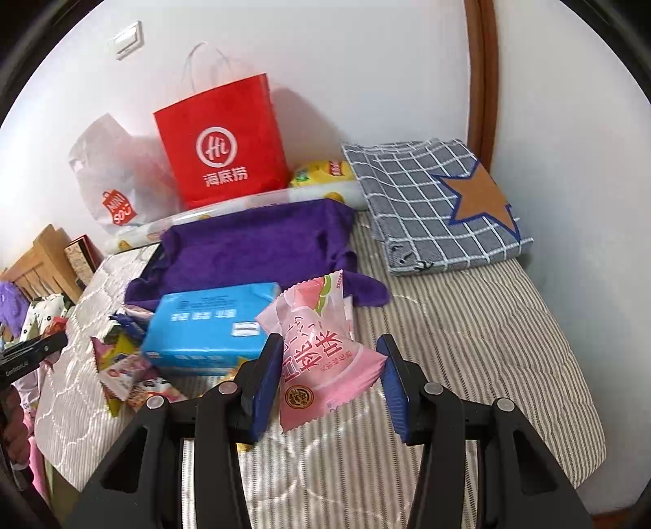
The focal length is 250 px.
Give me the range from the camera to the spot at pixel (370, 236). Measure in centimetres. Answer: approx. 39.4 cm
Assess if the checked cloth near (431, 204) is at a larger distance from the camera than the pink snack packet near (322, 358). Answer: yes
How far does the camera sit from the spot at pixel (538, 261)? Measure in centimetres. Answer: approx. 37.6 cm
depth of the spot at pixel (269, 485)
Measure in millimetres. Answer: approx. 158 mm
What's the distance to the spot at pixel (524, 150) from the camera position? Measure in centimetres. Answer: approx. 34.5 cm
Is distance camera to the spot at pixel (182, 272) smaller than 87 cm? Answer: yes
